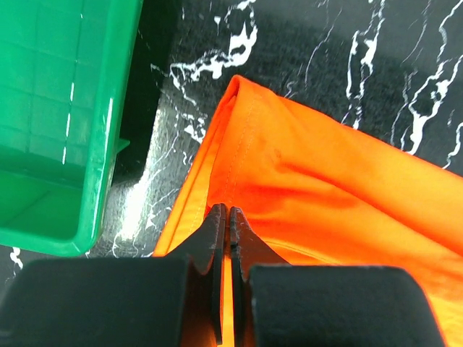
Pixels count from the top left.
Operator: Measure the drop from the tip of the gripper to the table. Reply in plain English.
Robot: The drop is 0.071 m.
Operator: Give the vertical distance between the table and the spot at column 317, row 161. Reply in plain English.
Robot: It's 0.016 m up.
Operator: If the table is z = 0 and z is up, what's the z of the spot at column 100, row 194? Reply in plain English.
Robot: Its height is 0.061 m.
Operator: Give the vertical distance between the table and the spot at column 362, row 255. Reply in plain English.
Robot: Its height is 0.021 m.
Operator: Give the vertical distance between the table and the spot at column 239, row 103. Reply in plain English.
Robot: Its height is 0.019 m.
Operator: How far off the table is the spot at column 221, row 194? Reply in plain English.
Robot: It's 0.026 m up.
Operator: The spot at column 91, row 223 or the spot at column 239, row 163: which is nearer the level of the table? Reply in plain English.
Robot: The spot at column 239, row 163 is lower.
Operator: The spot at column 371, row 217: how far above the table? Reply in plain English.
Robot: Its height is 0.017 m.
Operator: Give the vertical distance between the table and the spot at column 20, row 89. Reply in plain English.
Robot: Its height is 0.000 m.
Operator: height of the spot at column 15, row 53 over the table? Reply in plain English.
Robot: Its height is 0.000 m.
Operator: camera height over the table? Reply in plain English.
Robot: It's 0.207 m up.
